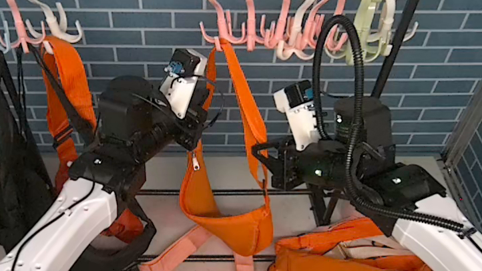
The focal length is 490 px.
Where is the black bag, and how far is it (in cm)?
(25, 179), 87.5 cm
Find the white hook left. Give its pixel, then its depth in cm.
(52, 27), 72.8 cm
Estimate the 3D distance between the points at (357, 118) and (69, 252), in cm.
37.2
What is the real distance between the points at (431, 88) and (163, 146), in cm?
74.1
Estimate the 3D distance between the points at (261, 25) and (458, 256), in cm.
43.3
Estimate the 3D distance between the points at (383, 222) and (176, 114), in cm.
32.0
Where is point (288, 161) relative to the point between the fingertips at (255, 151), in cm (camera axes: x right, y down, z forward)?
3.5, 2.4, -9.8
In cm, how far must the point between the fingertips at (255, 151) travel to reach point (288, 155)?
10.8
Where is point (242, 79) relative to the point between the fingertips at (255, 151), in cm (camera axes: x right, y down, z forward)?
-2.5, -10.2, -4.8
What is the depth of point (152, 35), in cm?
101.5
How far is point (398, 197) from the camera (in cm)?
56.2
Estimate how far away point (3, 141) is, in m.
0.766
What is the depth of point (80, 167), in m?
0.619
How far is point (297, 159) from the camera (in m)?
0.696
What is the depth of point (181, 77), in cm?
66.4
